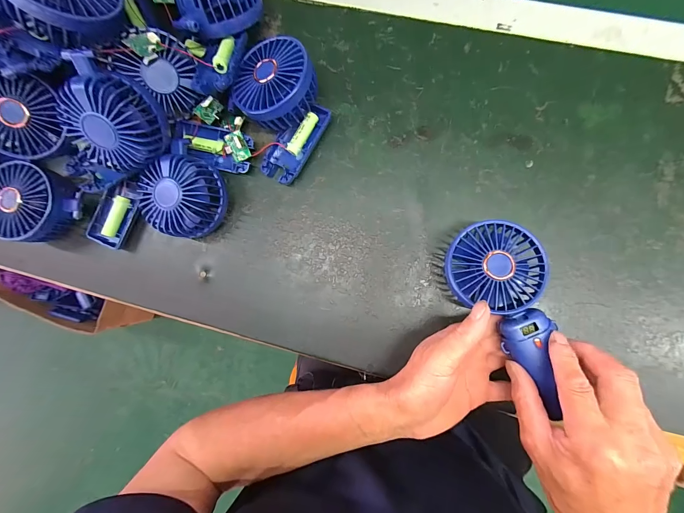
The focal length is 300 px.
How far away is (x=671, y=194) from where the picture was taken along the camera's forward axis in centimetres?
30.8

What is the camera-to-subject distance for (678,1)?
45.5 cm

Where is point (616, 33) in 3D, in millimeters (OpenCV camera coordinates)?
(291, -237, 323)

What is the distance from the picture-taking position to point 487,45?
1.108 ft

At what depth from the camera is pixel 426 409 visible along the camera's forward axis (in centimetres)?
25.7

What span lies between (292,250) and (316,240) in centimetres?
2.9

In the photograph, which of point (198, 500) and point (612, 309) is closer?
point (198, 500)

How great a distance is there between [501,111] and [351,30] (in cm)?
19.4

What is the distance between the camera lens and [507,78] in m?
0.334

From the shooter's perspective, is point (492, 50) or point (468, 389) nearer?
point (468, 389)

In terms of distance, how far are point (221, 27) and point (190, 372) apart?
1.047 m

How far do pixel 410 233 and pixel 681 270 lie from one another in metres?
0.269

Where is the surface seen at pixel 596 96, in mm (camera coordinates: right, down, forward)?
(269, -169, 321)

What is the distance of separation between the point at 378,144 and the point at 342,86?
8.3cm

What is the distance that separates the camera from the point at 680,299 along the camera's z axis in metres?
0.302

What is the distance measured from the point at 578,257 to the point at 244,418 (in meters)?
0.377

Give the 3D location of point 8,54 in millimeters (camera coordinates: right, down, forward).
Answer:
(-284, -172, 257)

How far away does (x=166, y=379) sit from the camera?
1074 millimetres

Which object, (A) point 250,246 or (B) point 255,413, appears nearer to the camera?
(B) point 255,413

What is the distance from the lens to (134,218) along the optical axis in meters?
0.351

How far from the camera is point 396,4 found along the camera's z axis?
34.8cm
